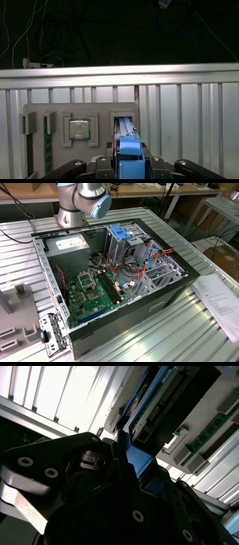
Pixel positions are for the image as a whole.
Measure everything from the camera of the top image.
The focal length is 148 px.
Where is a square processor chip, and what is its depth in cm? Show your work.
Position in the image: (79, 129)
Endpoints: (69, 129), (90, 129)
Size in the image = 90 - 69 = 21 px
Physical size: about 3.6 cm
Depth = focal length * physical size / size in the image = 148 * 3.6 / 21 = 25.4 cm
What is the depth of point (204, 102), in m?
0.28
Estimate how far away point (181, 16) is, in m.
1.08
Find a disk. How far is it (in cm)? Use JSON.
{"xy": [126, 128], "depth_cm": 17.3}
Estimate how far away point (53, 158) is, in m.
0.26
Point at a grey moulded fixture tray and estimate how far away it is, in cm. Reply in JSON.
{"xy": [97, 109], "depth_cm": 26.2}
